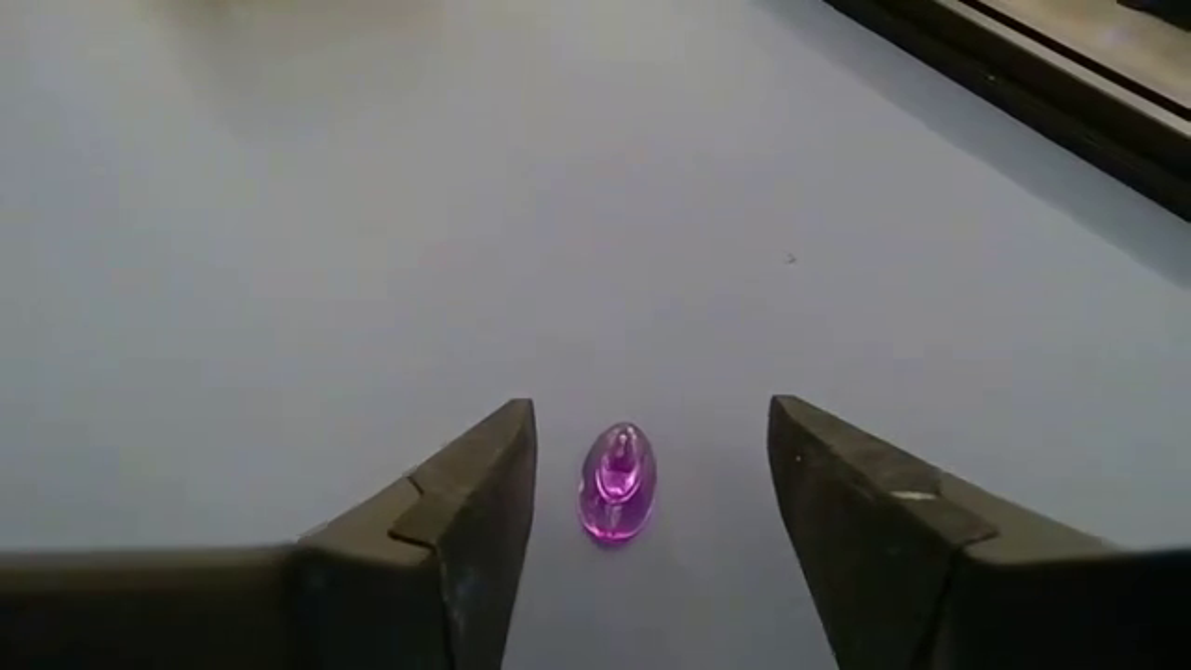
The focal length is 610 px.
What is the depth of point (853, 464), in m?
0.078
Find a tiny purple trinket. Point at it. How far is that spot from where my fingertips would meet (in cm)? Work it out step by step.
Where the fingertips would meet: at (649, 437), depth ~ 10.9 cm
Tiny purple trinket: at (618, 482), depth ~ 12.1 cm
Ahead = object depth - fingertip depth = 12.1 - 10.9 = 1.2 cm
Right of the fingertips ~ -0.5 cm
Down from the fingertips ~ 1.1 cm
Total distance = sqrt(ahead**2 + right**2 + down**2) = sqrt(1.2**2 + (-0.5)**2 + 1.1**2) = 1.7 cm
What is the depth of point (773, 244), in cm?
16.2
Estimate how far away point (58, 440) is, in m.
0.125
